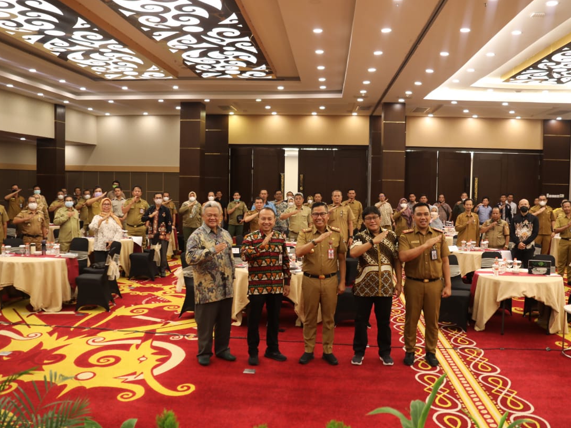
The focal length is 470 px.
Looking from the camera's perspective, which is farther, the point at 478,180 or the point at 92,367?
the point at 478,180

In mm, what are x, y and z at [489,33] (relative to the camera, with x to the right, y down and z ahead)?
(3292, -2911, 7565)

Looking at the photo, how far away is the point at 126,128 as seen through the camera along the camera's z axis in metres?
18.5

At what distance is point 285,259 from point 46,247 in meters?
4.70

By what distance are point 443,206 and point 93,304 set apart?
427 inches

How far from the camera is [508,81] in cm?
1257

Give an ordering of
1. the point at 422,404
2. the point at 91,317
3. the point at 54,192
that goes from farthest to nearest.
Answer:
the point at 54,192 > the point at 91,317 > the point at 422,404

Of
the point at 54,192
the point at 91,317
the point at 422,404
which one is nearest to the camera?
the point at 422,404

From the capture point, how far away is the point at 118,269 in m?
7.70

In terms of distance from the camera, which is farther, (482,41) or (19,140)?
(19,140)

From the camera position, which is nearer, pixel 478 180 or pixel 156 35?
pixel 156 35

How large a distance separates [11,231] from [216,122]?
7586 mm

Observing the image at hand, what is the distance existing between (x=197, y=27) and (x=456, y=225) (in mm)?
6398

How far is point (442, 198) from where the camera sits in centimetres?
1433

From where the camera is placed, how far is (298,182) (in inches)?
683

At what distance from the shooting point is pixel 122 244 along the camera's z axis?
31.4 ft

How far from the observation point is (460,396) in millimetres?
4108

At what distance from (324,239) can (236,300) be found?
1910 millimetres

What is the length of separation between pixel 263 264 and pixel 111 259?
352cm

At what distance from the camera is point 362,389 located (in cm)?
423

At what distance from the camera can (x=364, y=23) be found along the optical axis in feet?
23.8

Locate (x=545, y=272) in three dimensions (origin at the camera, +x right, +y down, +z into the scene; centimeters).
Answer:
(343, 77, 615)

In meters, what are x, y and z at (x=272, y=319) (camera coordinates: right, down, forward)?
(-0.14, 1.10, 4.90)
